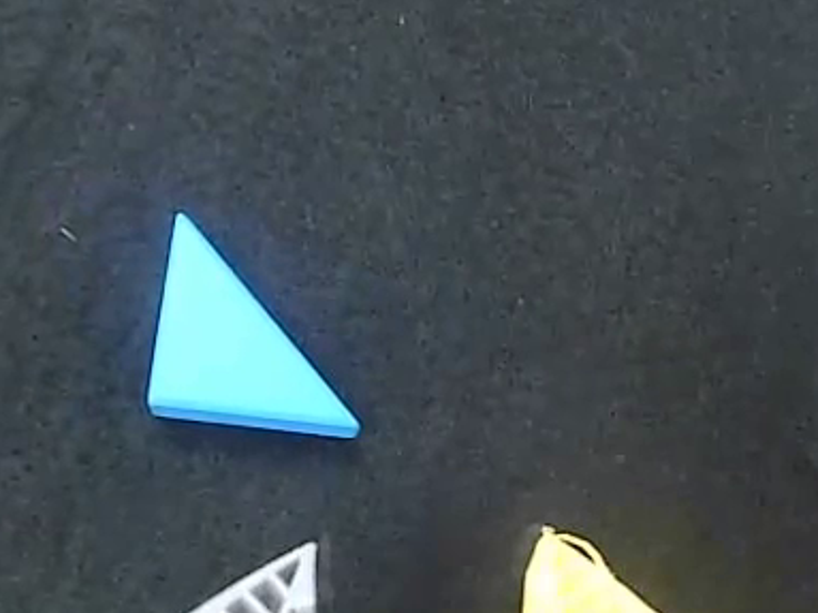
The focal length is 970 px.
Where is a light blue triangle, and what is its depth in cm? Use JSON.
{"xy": [225, 364], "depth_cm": 15.7}
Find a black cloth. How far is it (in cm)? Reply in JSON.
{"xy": [671, 244], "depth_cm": 18.2}
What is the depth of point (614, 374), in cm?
17.4
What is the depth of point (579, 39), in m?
0.191
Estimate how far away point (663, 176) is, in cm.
18.6
